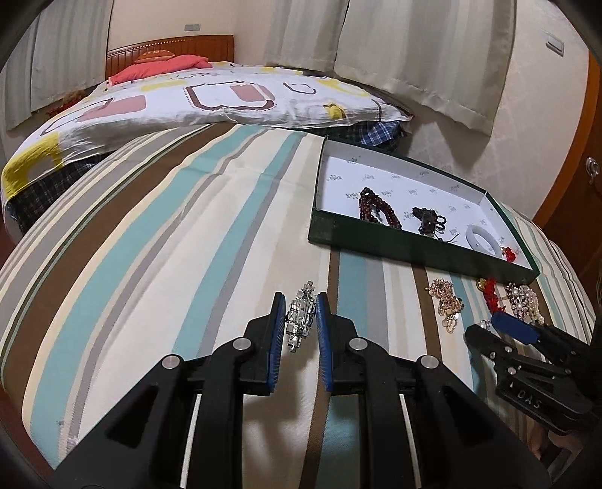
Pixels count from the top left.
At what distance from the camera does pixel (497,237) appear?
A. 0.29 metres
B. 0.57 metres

A.

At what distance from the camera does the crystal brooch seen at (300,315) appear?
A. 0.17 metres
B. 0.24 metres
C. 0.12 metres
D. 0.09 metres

C.

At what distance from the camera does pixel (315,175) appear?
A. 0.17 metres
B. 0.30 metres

B.

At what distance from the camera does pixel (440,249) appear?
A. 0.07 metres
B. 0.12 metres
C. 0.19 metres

C.

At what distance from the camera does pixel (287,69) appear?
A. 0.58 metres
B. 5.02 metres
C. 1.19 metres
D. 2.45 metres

C.

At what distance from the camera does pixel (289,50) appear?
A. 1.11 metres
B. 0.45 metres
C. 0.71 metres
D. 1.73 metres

A.

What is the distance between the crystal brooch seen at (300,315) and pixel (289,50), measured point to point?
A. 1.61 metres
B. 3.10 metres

A.

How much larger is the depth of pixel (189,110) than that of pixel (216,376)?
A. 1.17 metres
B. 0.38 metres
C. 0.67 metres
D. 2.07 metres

B.

